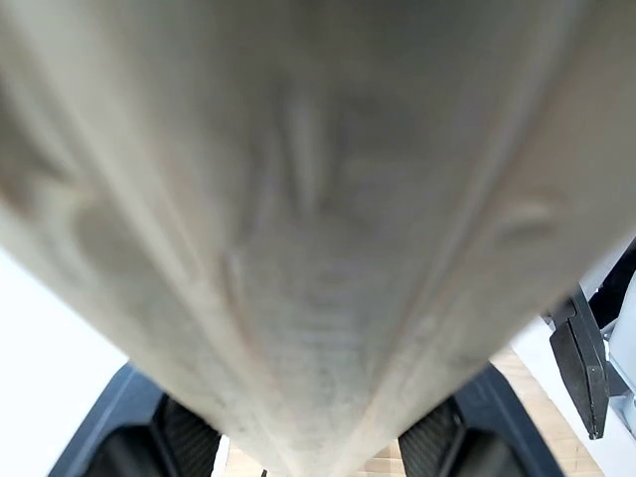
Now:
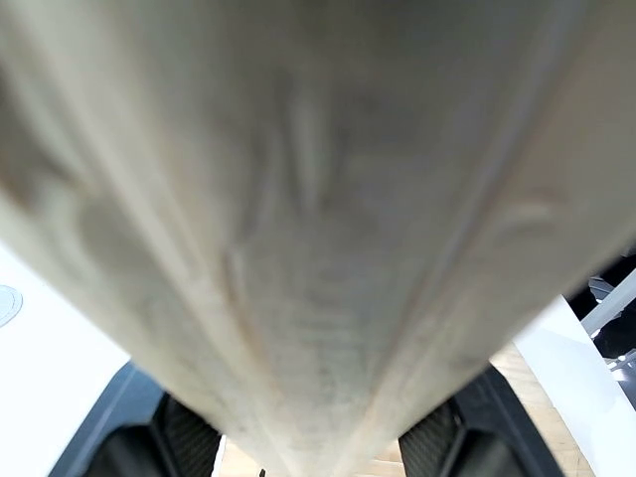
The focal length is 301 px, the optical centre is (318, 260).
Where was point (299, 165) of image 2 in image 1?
moved
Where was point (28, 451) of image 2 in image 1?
out of view
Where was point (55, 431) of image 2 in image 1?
out of view
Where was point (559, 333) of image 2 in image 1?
hidden
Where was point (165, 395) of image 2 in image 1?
on the gripper
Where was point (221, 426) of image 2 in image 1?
on the gripper
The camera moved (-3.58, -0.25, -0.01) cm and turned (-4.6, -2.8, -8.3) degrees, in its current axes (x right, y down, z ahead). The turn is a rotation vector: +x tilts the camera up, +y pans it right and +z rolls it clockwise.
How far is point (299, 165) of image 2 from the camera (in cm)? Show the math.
Match in image 1: it moved, so can't triangulate
Depth by eye ≈ 3.3 cm
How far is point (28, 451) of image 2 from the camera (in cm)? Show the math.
Match in image 1: out of view, so can't triangulate
Depth by eye ≈ 17.5 cm
